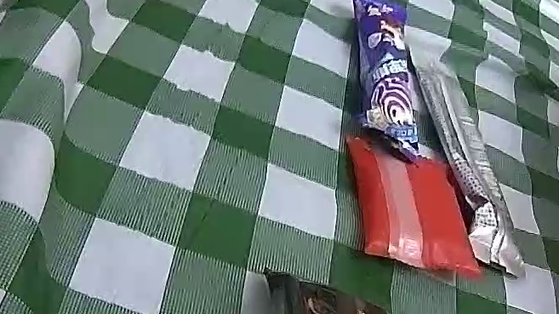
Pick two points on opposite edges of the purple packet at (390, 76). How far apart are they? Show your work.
Actual span: about 3.1 cm
Edge pixels: (356, 79), (414, 75)
Apparent span = sqrt((414 - 356)^2 + (79 - 75)^2) = 58 px
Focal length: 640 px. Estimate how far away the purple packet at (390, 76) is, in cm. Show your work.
Depth = focal length * actual span / apparent span = 640 * 3.1 / 58 = 34.2 cm
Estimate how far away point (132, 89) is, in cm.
25.8
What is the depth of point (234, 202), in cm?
25.0
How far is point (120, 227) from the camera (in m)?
0.219
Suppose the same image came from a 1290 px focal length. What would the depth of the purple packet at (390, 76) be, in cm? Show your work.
Depth = focal length * actual span / apparent span = 1290 * 3.1 / 58 = 68.9 cm
